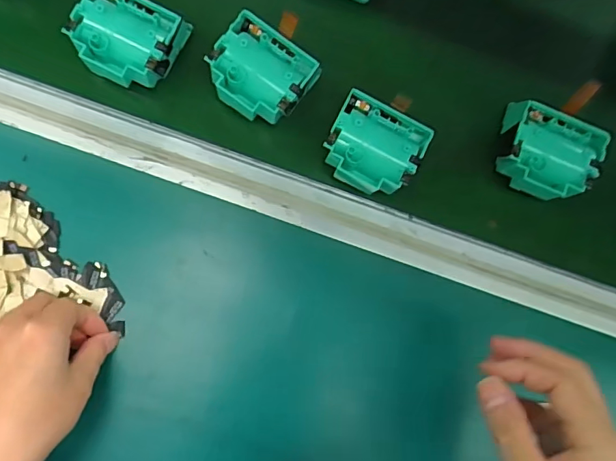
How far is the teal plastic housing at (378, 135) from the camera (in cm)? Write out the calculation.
Edge pixels: (331, 126), (416, 170)
True size ≈ 7.7 cm
Apparent size = √((416 - 331)² + (170 - 126)²) = 96 px
Focal length ≈ 480 px
Depth = focal length · true size / apparent size = 480 · 7.7 / 96 = 38.5 cm
